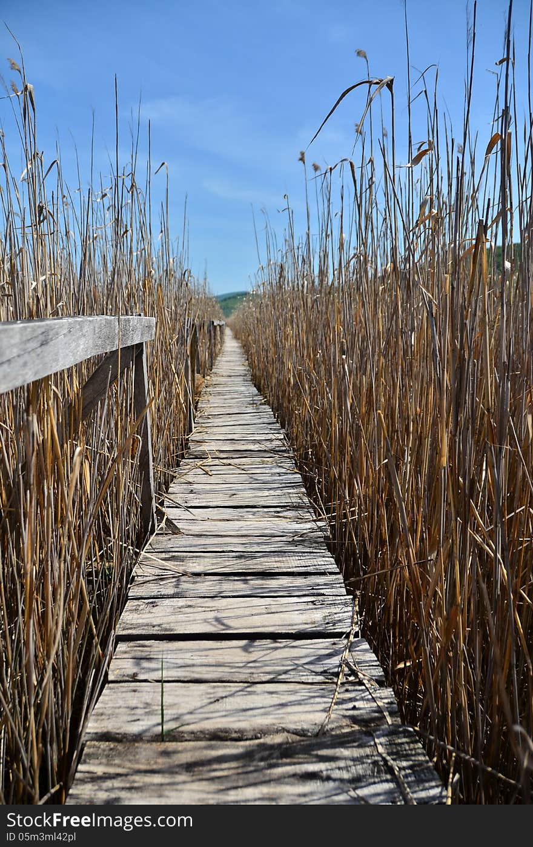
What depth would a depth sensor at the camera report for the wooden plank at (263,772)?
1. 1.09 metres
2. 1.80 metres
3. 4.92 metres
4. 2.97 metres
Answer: 2
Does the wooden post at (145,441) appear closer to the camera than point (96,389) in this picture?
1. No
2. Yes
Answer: 1
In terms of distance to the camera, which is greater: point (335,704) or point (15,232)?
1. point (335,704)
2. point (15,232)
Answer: 2
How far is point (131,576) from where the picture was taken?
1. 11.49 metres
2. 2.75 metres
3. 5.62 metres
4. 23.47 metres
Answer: 2
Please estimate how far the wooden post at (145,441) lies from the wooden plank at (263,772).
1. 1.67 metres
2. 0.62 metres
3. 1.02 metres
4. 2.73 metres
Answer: 1
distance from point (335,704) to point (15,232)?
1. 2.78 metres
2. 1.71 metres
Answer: 2
